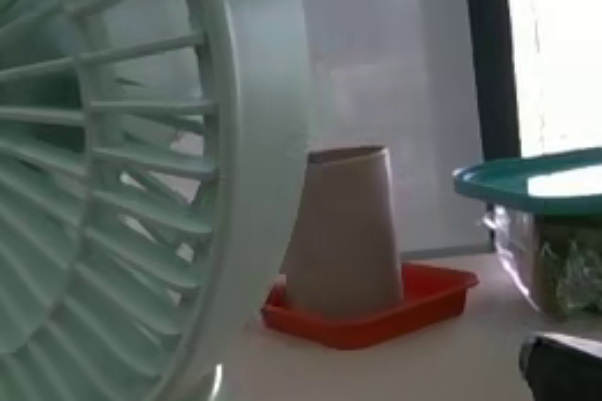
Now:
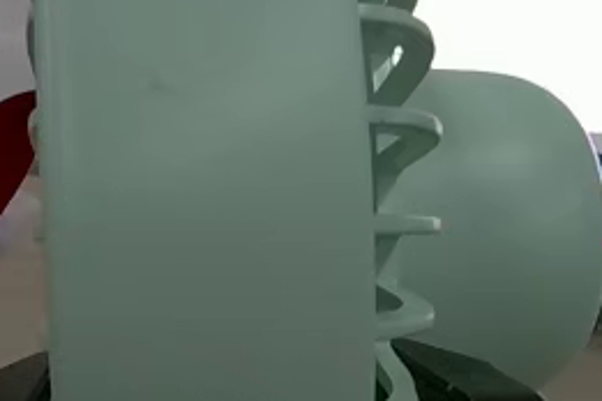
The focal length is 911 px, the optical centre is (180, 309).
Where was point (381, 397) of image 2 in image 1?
on the gripper
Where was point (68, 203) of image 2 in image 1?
moved
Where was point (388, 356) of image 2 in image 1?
on the gripper
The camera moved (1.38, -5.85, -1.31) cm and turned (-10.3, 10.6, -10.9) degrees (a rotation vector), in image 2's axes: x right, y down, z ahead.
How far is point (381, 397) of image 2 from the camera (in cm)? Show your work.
Same point in image 1: it moves with the camera, so can't triangulate
Depth: about 8.1 cm
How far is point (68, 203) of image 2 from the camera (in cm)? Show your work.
Same point in image 1: it moved, so can't triangulate
Depth: about 6.6 cm
